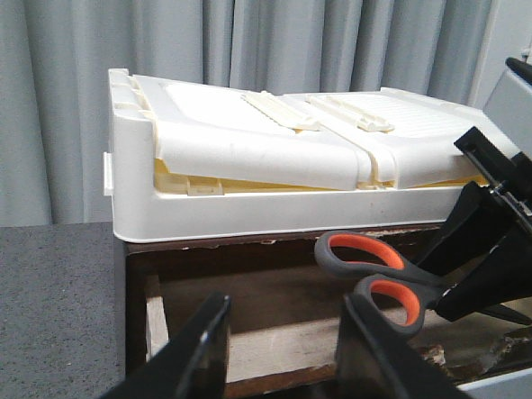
From the camera, how far is the scissors seen at (x=394, y=278)? No need to be exact.
268mm
The scissors seen at (x=394, y=278) on the left side of the tool?
no
